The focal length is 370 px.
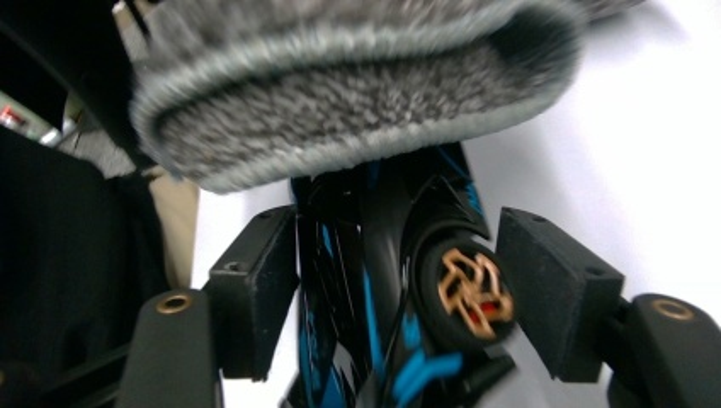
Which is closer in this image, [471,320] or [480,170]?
[471,320]

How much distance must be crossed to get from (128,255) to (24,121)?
130.8cm

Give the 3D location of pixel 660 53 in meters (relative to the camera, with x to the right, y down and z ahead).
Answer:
(0.137, -0.068, 0.167)

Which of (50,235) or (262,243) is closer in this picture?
(262,243)

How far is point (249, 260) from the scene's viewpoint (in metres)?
0.067

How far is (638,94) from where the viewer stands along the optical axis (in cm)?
15.8

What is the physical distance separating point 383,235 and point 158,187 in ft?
0.876

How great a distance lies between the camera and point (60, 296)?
0.641 ft

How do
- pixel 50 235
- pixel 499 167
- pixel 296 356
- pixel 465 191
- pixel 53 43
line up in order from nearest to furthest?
1. pixel 465 191
2. pixel 296 356
3. pixel 499 167
4. pixel 50 235
5. pixel 53 43

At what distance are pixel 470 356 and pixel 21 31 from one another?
432 millimetres

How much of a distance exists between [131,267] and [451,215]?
211 mm

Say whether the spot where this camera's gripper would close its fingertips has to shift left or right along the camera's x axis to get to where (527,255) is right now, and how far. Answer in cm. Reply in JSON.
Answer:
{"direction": "right", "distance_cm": 2.6}

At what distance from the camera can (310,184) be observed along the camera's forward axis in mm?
93

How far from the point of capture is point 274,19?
73 mm

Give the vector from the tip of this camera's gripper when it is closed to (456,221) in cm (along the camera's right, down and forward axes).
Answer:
(1.2, -0.3, -3.1)

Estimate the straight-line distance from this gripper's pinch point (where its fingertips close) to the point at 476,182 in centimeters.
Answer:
5.5

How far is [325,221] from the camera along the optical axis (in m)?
0.089

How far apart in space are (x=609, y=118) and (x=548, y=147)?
0.030 m

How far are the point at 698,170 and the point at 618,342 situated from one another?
120 millimetres

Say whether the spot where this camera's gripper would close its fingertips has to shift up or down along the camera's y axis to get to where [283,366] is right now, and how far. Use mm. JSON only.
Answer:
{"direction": "down", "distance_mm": 46}

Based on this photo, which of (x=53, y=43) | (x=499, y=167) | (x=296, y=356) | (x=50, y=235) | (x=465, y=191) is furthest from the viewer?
(x=53, y=43)

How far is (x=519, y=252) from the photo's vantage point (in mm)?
81

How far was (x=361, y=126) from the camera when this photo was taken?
8.3cm

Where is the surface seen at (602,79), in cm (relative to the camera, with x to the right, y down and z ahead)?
(10.9, -5.6, 16.4)

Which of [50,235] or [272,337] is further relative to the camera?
[50,235]

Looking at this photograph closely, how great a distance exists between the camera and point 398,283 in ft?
0.255

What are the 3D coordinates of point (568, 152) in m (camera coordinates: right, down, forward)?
(0.085, -0.021, 0.149)
